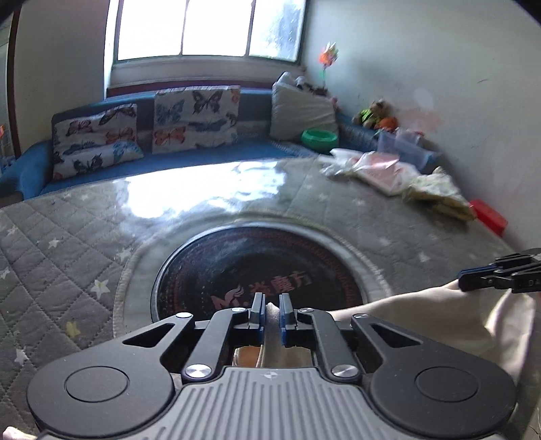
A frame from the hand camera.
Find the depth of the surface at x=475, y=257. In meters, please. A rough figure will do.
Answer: About 0.37 meters
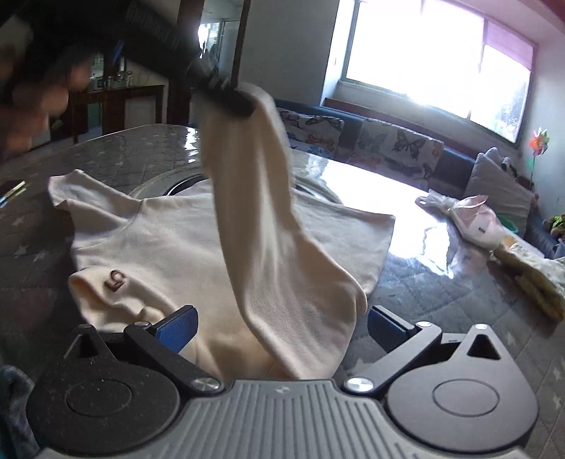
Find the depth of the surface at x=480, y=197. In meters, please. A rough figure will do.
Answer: About 0.38 meters
